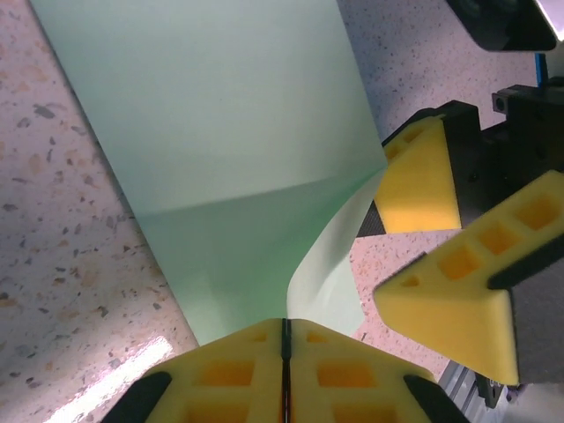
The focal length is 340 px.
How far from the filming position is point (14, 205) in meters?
0.091

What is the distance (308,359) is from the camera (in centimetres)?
6.7

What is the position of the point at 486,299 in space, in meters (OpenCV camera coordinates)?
(0.049, 0.021, 0.081)

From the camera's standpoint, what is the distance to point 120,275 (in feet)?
0.359

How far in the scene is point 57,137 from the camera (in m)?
0.098

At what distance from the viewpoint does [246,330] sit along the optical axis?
0.262 feet

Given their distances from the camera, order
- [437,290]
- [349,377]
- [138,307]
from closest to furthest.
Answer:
1. [349,377]
2. [437,290]
3. [138,307]

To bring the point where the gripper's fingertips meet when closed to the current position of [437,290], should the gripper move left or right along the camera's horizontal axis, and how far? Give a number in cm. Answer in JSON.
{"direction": "right", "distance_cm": 4.1}

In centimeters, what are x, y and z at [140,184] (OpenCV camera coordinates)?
(-4.6, -0.9, 11.2)

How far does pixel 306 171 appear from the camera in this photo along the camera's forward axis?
138mm

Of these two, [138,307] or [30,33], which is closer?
[30,33]

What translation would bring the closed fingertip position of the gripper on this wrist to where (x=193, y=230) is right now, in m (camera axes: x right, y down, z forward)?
(-0.033, -0.027, 0.029)

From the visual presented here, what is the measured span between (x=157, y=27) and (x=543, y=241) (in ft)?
0.416

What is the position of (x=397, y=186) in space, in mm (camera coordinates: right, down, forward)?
(52, -11, 155)

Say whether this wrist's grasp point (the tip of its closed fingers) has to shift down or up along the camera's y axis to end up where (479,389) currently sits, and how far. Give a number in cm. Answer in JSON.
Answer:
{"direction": "down", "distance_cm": 13.7}

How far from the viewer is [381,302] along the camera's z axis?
109 mm

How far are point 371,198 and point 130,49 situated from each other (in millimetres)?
109

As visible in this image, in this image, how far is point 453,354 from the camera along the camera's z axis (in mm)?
99

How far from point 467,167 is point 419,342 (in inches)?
3.42

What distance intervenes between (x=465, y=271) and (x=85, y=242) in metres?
0.111

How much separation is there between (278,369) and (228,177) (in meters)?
0.077

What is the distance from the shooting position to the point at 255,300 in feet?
0.454

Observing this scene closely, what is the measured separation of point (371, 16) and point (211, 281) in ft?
0.586

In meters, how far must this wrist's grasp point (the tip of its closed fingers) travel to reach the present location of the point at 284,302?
0.053

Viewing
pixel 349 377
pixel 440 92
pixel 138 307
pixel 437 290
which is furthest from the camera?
pixel 440 92

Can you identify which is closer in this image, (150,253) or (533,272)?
(533,272)

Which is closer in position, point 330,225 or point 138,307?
point 138,307
